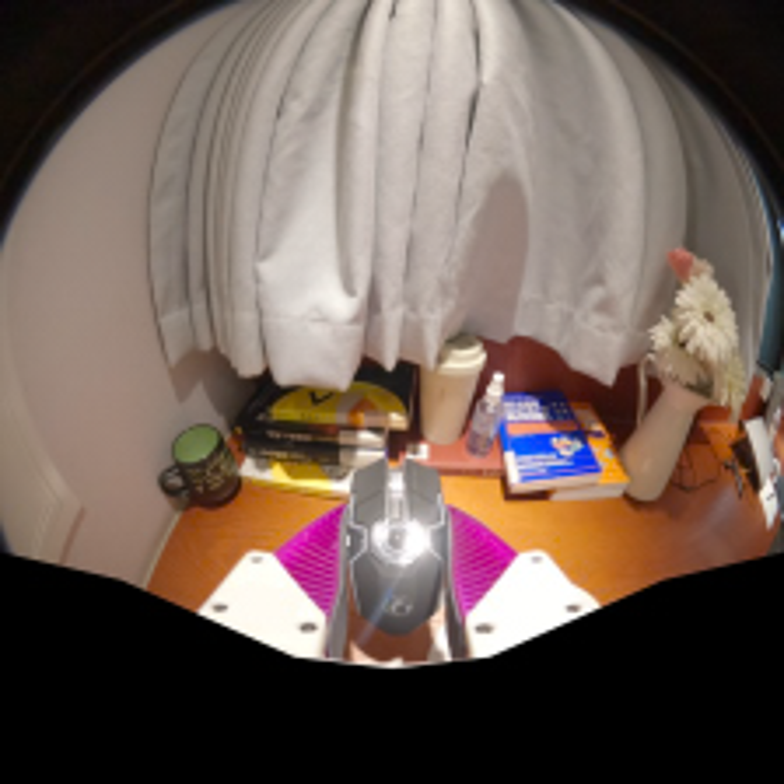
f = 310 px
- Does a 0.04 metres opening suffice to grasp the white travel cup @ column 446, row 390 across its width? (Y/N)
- N
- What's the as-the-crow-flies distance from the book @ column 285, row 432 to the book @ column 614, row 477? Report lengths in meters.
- approximately 0.523 metres
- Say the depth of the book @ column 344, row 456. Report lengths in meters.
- approximately 0.421 metres
